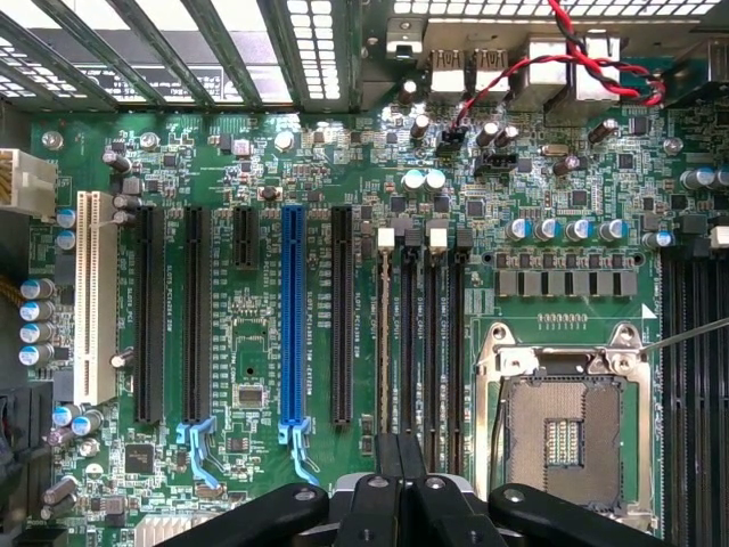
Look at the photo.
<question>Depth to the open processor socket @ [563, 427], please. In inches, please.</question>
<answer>approx. 7.6 in</answer>
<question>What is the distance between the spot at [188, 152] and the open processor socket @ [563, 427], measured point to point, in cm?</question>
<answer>approx. 20.3 cm</answer>
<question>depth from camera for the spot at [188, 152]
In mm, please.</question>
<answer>approx. 195 mm</answer>
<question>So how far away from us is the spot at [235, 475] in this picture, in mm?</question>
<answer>approx. 192 mm</answer>
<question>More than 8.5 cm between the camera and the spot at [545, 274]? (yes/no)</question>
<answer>yes</answer>
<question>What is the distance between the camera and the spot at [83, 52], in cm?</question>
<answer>approx. 19.0 cm</answer>
